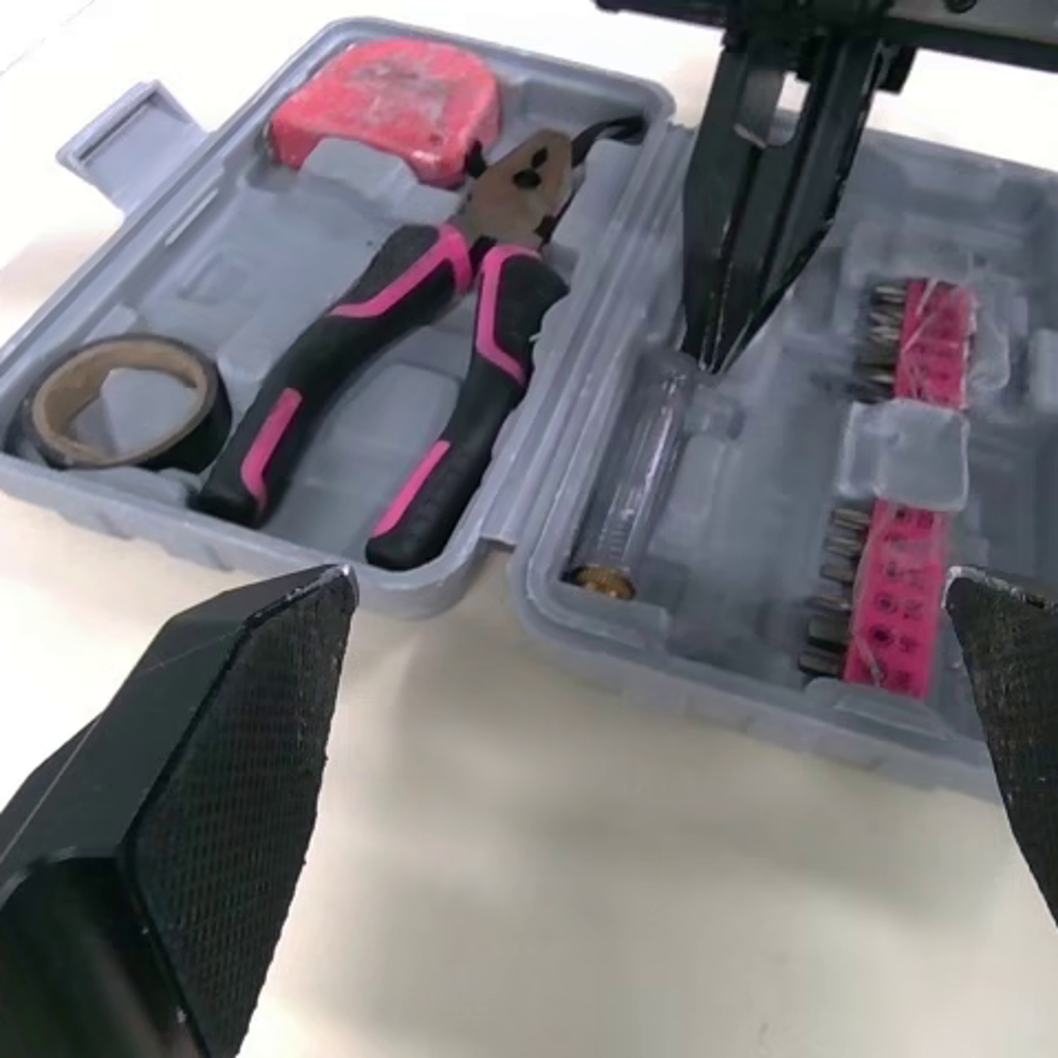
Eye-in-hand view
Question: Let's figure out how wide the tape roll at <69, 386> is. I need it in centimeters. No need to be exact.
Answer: Roughly 4 cm.

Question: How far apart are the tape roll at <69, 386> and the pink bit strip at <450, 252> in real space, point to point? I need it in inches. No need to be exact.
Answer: Roughly 4 in.

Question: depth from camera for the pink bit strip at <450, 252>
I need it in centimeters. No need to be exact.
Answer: Roughly 22 cm.

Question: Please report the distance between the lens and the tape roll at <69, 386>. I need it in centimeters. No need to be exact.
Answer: Roughly 20 cm.

